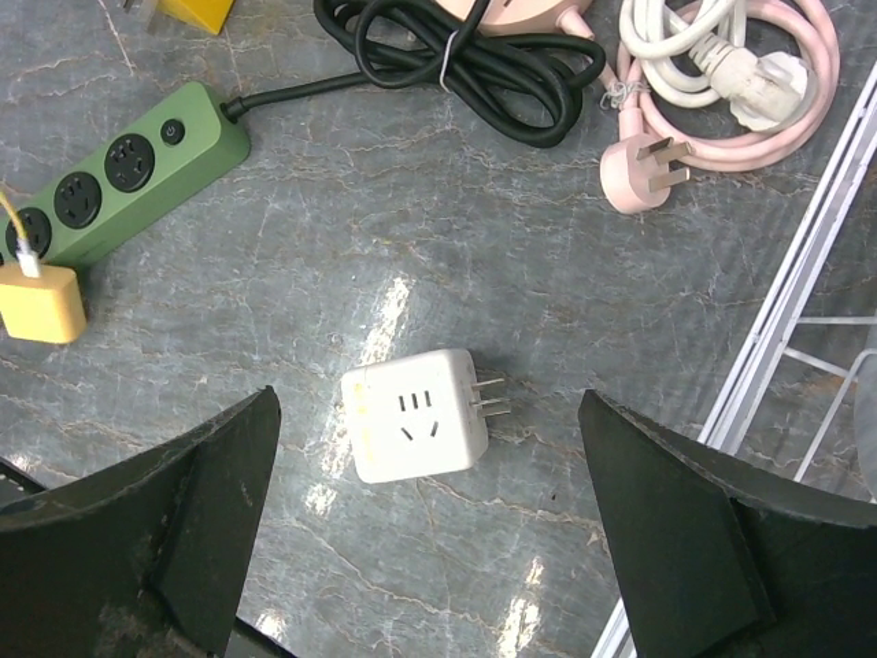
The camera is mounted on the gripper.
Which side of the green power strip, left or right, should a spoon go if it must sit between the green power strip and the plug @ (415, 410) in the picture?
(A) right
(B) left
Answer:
(A) right
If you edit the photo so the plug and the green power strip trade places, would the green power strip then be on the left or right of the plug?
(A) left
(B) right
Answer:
(B) right
